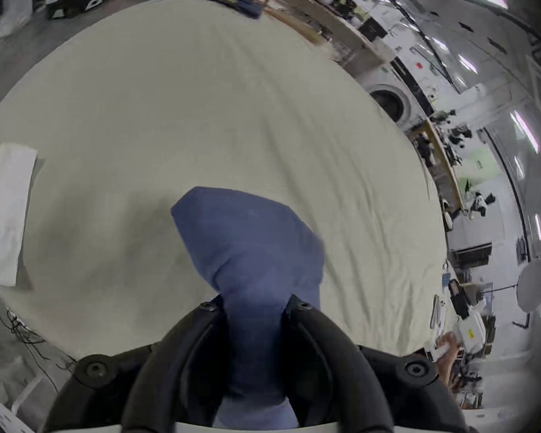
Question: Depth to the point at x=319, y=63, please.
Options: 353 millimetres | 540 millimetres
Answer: 540 millimetres

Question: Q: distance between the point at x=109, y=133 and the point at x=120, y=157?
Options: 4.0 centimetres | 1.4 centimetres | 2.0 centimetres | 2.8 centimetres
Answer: 4.0 centimetres

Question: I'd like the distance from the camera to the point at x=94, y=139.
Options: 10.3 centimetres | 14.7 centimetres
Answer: 14.7 centimetres

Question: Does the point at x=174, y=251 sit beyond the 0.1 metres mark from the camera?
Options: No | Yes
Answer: Yes

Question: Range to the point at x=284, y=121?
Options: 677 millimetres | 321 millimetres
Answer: 321 millimetres

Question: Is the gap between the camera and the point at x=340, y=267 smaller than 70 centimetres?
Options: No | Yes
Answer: Yes

